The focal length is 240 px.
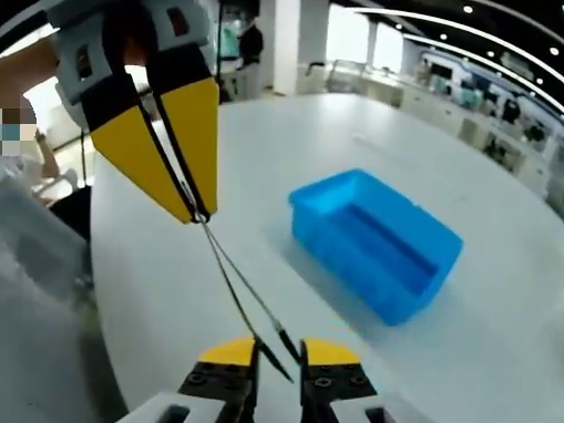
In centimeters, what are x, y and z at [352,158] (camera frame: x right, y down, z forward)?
(14.2, -10.6, 44.8)

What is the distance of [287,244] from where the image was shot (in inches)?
10.38

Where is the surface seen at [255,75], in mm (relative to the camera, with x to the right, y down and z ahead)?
(-266, -1392, 2103)

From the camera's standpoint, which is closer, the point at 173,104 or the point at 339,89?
the point at 173,104

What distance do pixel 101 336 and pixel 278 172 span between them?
0.34 m

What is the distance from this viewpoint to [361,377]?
0.07 meters

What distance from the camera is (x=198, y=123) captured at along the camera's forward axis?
0.07m

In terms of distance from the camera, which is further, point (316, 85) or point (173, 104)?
point (316, 85)

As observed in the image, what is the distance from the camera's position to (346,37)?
11.426 ft

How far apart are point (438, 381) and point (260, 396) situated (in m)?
0.16

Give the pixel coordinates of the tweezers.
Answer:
(282, 334)

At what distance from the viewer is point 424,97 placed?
198.8 centimetres

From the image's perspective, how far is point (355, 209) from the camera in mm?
311

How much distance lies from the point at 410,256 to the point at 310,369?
0.745 feet

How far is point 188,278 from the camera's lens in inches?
8.60

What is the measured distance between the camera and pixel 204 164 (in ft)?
0.25

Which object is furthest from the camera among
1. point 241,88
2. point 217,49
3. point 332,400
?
point 241,88

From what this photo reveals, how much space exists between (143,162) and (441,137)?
0.91 meters
